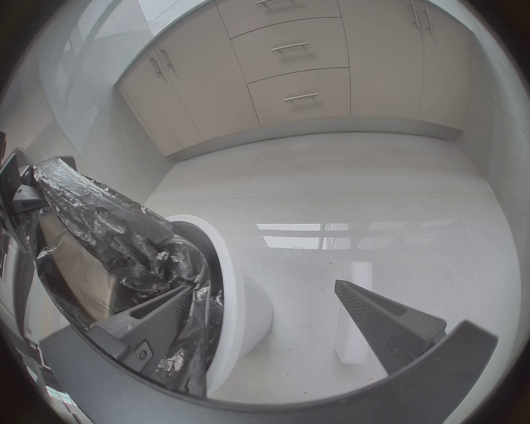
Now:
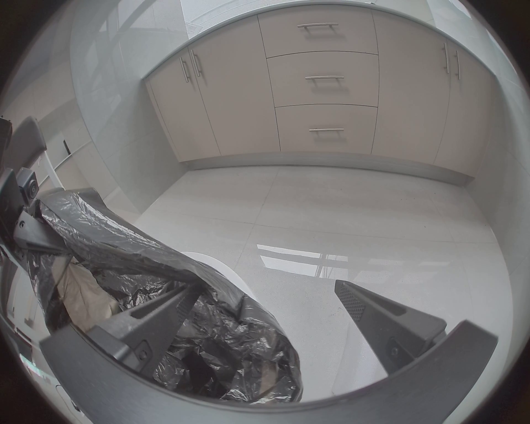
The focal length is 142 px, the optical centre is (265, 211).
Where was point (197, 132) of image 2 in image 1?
[176, 124]
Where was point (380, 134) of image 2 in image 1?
[356, 94]
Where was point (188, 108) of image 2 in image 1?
[163, 102]
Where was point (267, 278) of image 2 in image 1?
[258, 244]
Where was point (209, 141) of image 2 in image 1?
[189, 130]
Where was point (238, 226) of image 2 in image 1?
[228, 203]
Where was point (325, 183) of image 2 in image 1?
[308, 150]
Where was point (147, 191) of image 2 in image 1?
[139, 191]
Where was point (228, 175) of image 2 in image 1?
[213, 159]
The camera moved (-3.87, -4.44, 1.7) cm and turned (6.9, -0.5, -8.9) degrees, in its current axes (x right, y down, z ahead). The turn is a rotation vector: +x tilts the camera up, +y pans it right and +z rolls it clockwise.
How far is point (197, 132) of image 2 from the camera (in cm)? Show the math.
Same point in image 1: (176, 124)
Lens distortion: too large to triangulate
Depth by eye ≈ 75.5 cm
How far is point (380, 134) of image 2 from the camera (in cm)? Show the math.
Same point in image 1: (356, 94)
Lens distortion: too large to triangulate
Depth by eye ≈ 47.3 cm
